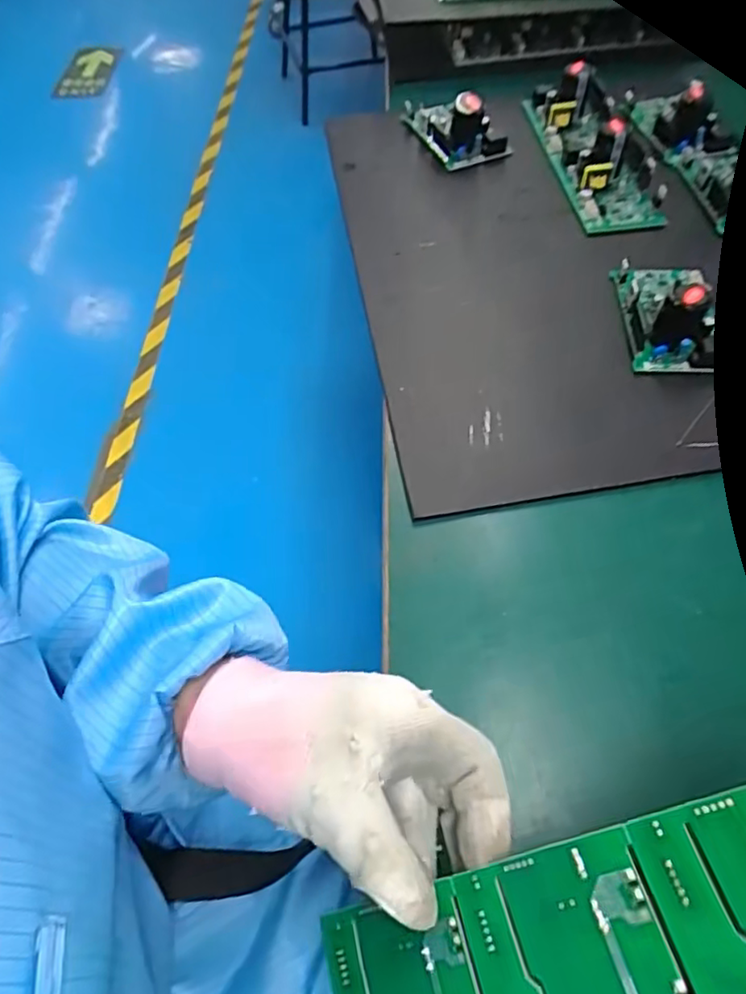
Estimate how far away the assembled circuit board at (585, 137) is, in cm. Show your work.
Edge pixels: (569, 63), (655, 229)
Real size ≈ 17.4 cm
Size in pixels = sqrt((655 - 569)^2 + (229 - 63)^2) = 187 px
Focal length ≈ 600 px
Distance = focal length * real size / size in pixels = 600 * 17.4 / 187 = 55.8 cm
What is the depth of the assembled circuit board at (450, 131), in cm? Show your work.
Edge pixels: (405, 102), (511, 153)
Real size ≈ 11.5 cm
Size in pixels = sqrt((511 - 405)^2 + (153 - 102)^2) = 118 px
Distance = focal length * real size / size in pixels = 600 * 11.5 / 118 = 58.5 cm
